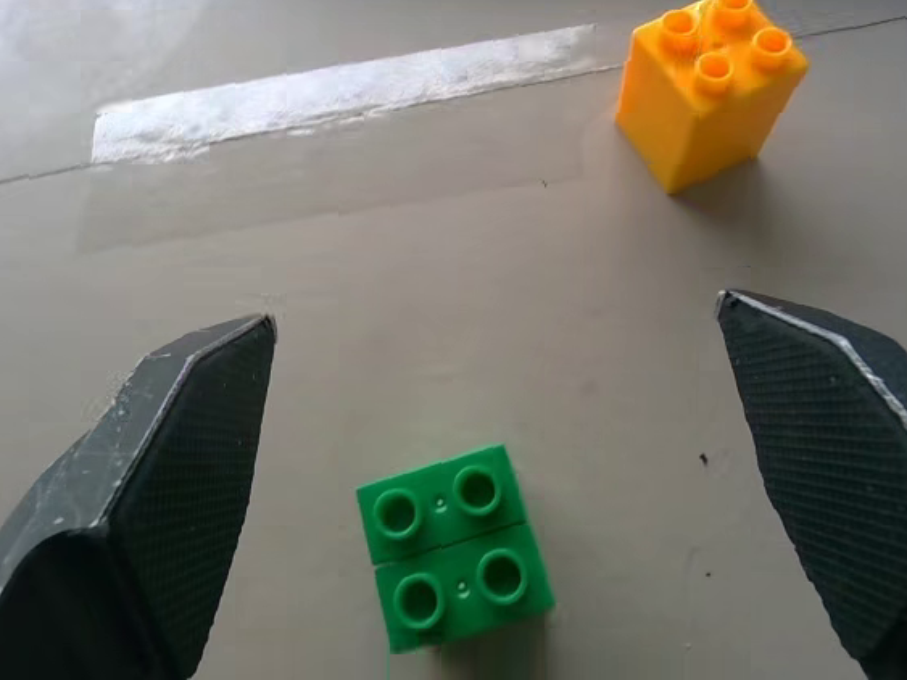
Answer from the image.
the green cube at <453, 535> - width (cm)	3.2
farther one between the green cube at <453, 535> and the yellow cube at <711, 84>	yellow cube
